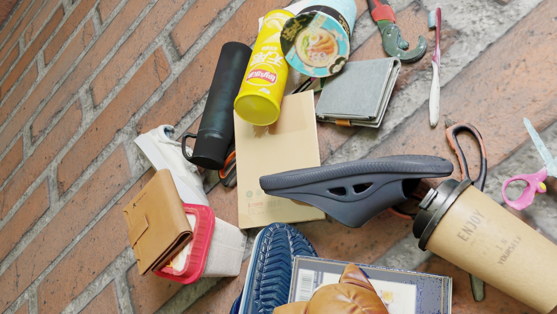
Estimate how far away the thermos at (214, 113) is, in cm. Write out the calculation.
Edge pixels: (241, 43), (198, 165)
Real size across the view: about 24.2 cm
Size in pixels = sqrt((241 - 198)^2 + (165 - 43)^2) = 129 px
Focal length: about 400 px
Distance = focal length * real size / size in pixels = 400 * 24.2 / 129 = 75.0 cm
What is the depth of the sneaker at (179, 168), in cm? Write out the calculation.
Edge pixels: (160, 125), (207, 205)
Real size across the view: about 18.0 cm
Size in pixels = sqrt((207 - 160)^2 + (205 - 125)^2) = 93 px
Distance = focal length * real size / size in pixels = 400 * 18.0 / 93 = 77.4 cm
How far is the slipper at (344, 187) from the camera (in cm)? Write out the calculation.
Edge pixels: (265, 193), (453, 164)
Real size across the view: about 24.7 cm
Size in pixels = sqrt((453 - 265)^2 + (193 - 164)^2) = 190 px
Distance = focal length * real size / size in pixels = 400 * 24.7 / 190 = 52.0 cm
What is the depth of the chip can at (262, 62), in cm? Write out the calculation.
Edge pixels: (288, 11), (250, 123)
Real size across the view: about 19.7 cm
Size in pixels = sqrt((288 - 250)^2 + (123 - 11)^2) = 118 px
Distance = focal length * real size / size in pixels = 400 * 19.7 / 118 = 66.8 cm
